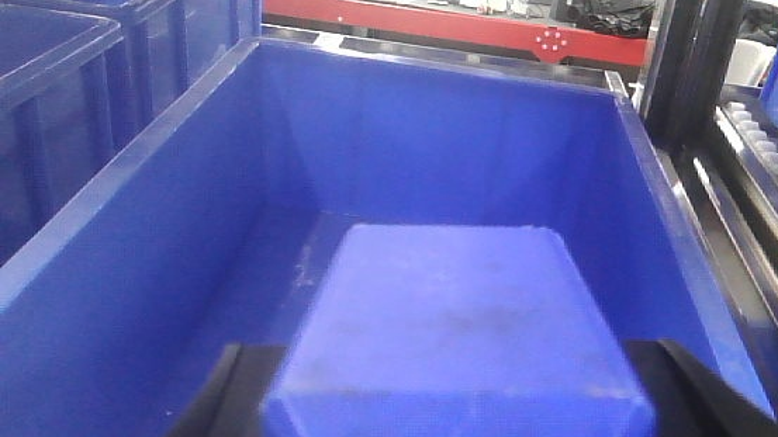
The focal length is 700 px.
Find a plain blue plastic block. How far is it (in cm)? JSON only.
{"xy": [457, 406], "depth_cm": 6.8}
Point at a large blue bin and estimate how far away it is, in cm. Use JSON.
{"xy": [194, 248], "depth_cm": 52.3}
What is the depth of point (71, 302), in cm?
36.2
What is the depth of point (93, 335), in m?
0.388
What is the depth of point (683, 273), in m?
0.398
